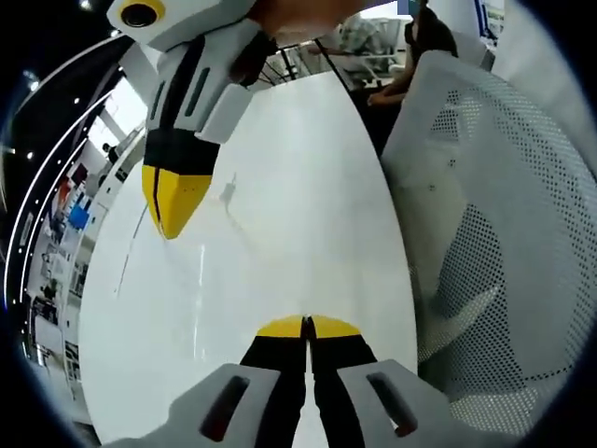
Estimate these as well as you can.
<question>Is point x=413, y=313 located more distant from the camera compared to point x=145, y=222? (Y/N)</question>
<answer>N.</answer>
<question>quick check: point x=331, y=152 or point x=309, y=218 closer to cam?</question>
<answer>Point x=309, y=218.</answer>
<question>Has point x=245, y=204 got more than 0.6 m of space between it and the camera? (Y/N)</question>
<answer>N.</answer>
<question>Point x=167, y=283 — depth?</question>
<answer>0.257 m.</answer>
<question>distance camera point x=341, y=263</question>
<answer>0.195 m.</answer>
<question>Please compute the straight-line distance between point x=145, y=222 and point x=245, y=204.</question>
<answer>0.339 m.</answer>
